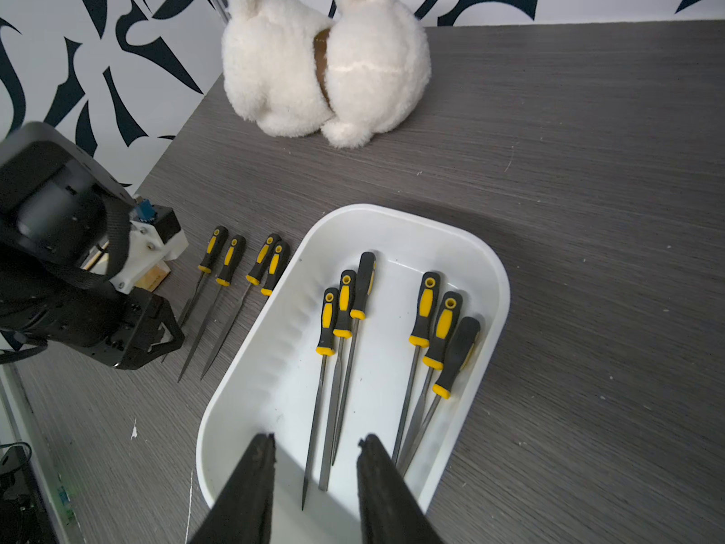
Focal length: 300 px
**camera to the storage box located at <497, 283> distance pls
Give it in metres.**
0.210 m

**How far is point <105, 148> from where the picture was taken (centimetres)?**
49.3 cm

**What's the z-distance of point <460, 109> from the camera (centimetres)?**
36.7 cm

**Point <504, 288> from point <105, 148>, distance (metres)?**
0.661 m

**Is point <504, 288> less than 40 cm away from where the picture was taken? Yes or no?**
yes

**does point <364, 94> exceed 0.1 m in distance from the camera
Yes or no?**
yes

